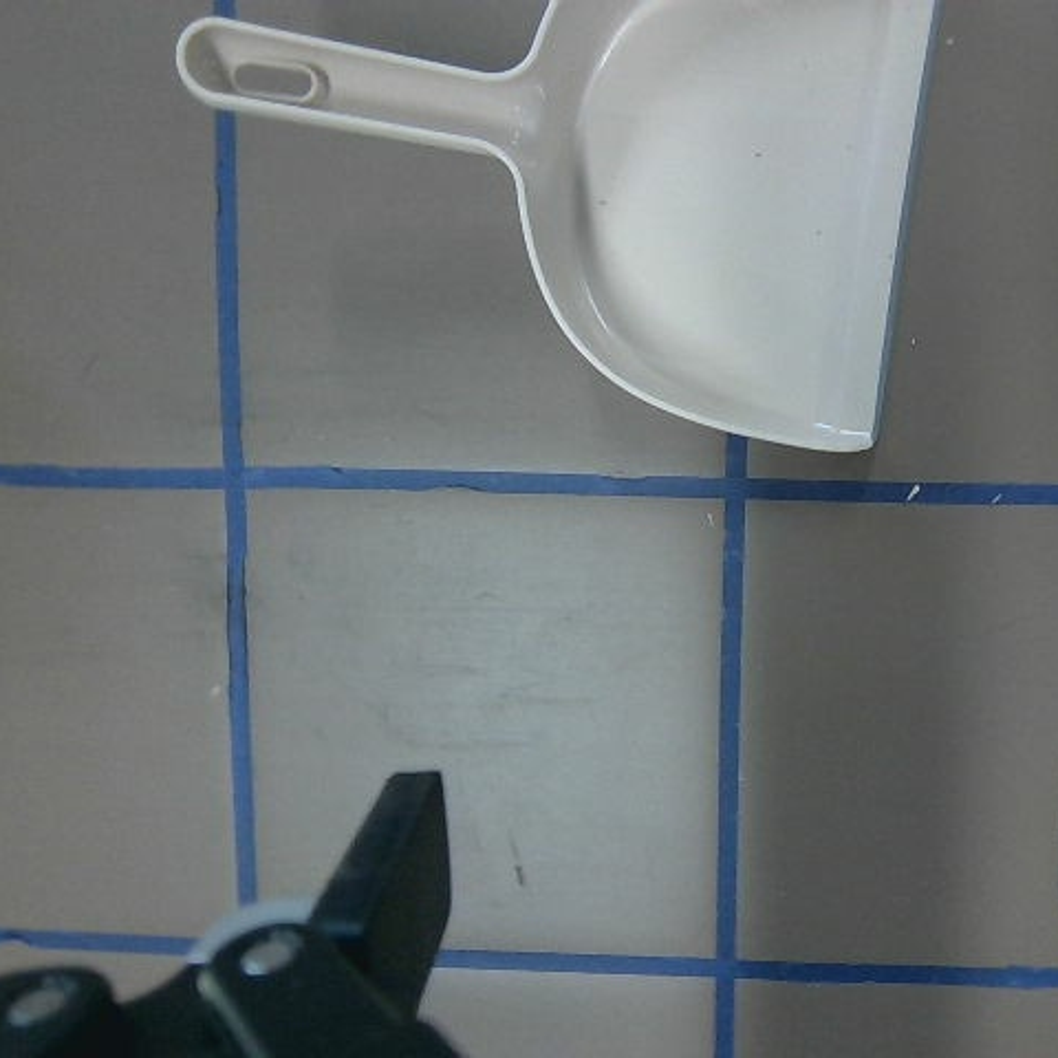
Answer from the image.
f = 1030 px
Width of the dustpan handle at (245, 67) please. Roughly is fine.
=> 32mm
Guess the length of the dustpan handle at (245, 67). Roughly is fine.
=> 130mm
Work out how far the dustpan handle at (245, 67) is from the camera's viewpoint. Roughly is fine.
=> 408mm
